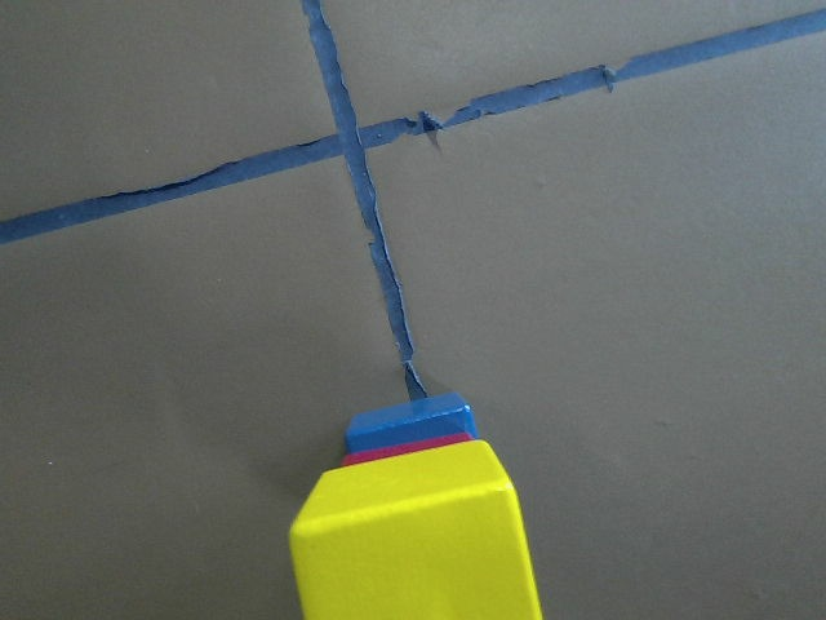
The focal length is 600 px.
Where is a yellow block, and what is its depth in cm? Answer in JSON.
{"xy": [408, 536], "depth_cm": 14.0}
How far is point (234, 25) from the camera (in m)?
0.277
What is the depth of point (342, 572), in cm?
14.0
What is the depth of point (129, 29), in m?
0.275
